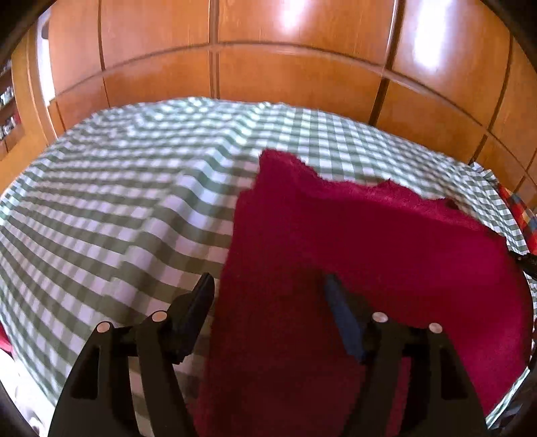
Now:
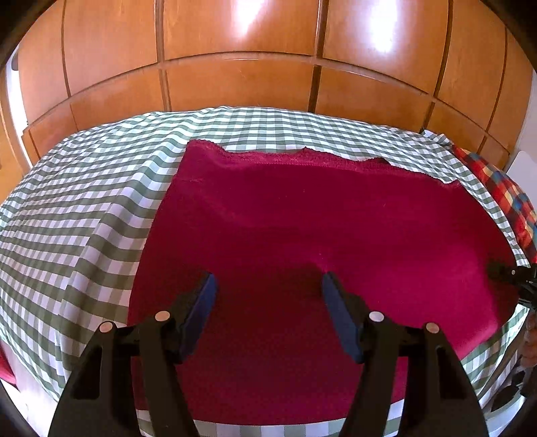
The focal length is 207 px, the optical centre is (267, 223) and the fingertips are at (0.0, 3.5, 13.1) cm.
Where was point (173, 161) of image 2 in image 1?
[231, 165]
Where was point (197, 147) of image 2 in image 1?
[279, 161]
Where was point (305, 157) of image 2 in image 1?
[398, 197]
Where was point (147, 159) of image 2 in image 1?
[197, 157]
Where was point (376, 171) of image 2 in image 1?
[456, 222]
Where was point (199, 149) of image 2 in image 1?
[281, 164]
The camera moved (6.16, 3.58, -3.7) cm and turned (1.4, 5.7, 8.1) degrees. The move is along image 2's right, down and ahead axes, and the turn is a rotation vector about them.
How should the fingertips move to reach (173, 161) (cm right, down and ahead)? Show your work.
In image 1: (231, 165)
Lens distortion: too large to triangulate
Estimated depth ≈ 26.5 cm
Right of the camera ≈ -13.6 cm
Down from the camera ≈ -9.0 cm
Offset = (right, down, depth) - fingertips = (-13.6, -9.0, 26.5) - (0.0, 3.5, 13.1) = (-13.6, -12.5, 13.4) cm
Is that point where the fingertips would close? no
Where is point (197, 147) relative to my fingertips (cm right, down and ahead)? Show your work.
In image 1: (279, 161)
Lens distortion: too large to triangulate
Estimated depth ≈ 21.1 cm
Right of the camera ≈ -7.8 cm
Down from the camera ≈ -8.5 cm
Offset = (right, down, depth) - fingertips = (-7.8, -8.5, 21.1) - (0.0, 3.5, 13.1) = (-7.8, -12.0, 8.0) cm
Is that point where the fingertips would close? no
